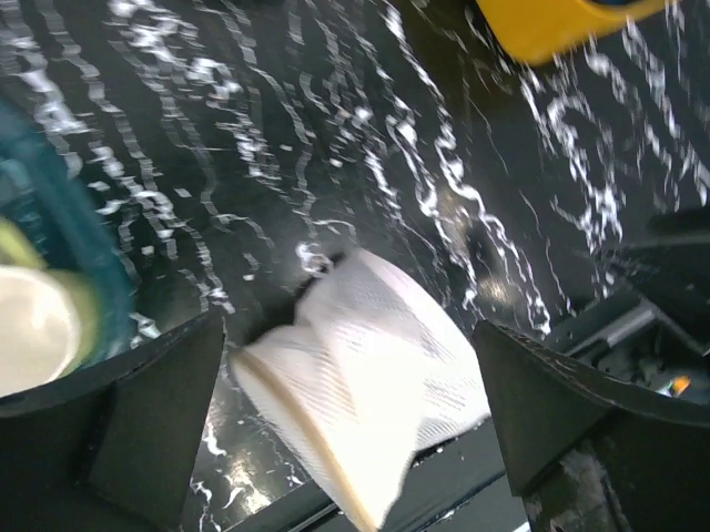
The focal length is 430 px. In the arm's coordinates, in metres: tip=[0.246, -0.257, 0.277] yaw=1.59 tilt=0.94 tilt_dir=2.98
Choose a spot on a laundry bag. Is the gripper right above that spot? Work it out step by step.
Laundry bag: at (366, 378)
Spot straight below the gripper: (287, 305)
Error right in the picture ≈ 0.042 m
Error up in the picture ≈ -0.045 m
Picture right, in the arm's axes = (cos(yaw), sin(yaw)) = (cos(1.59), sin(1.59)) = (-0.019, 1.000)
Picture up, in the arm's axes = (-sin(yaw), cos(yaw)) = (-1.000, -0.019)
Move = error right · picture right + error up · picture up = 0.042 · (-0.019, 1.000) + (-0.045) · (-1.000, -0.019) = (0.044, 0.043) m
Target = tip + move = (0.246, -0.257) + (0.044, 0.043) = (0.290, -0.214) m
Length of the move = √(0.044² + 0.043²) = 0.062 m
Lined up (within 0.02 m)? 0.062 ≥ 0.02, so no
